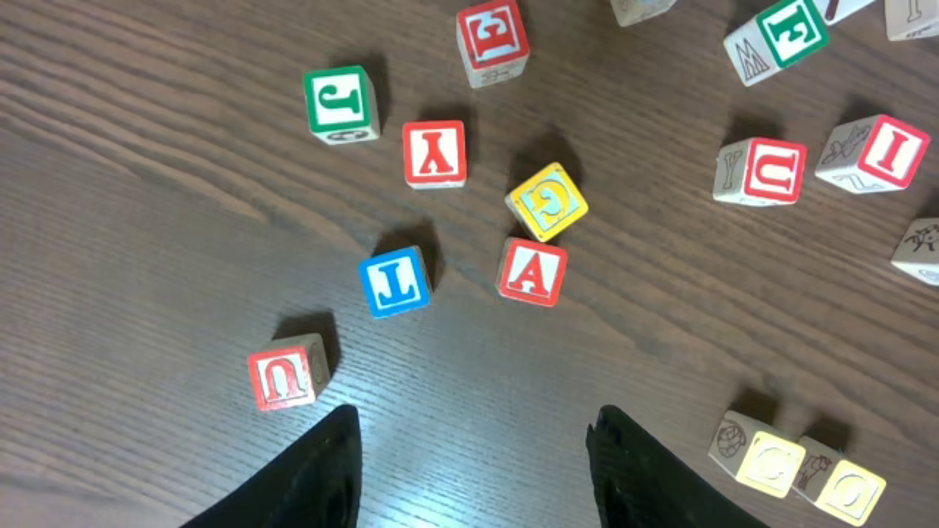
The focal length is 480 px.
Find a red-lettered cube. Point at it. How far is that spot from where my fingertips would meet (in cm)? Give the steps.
Where the fingertips would meet: pixel (468, 433), depth ≈ 9.5 cm
Red-lettered cube: pixel (435, 138), depth ≈ 23.4 cm
Ahead = object depth − fingertip depth = 23.4 − 9.5 = 13.9 cm
Right of the fingertips ≈ -1.8 cm
Down from the fingertips ≈ -9.6 cm
Total distance = √(ahead² + right² + down²) = √(13.9² + (-1.8)² + (-9.6)²) = 17.0 cm
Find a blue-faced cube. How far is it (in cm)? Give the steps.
Pixel: (392, 272)
Opposite edges: (364, 291), (426, 274)
Apparent size = √((426 − 364)² + (291 − 274)²) = 64 px
Actual size ≈ 3.2 cm
Depth = focal length × actual size ÷ apparent size = 480 × 3.2 ÷ 64 = 24.0 cm
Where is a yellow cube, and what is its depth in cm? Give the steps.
Pixel: (546, 203)
Opposite edges: (521, 221), (575, 184)
Apparent size = √((575 − 521)² + (221 − 184)²) = 65 px
Actual size ≈ 3.2 cm
Depth = focal length × actual size ÷ apparent size = 480 × 3.2 ÷ 65 = 23.6 cm
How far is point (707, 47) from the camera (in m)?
0.27
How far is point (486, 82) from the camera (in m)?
0.26
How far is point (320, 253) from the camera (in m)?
0.27
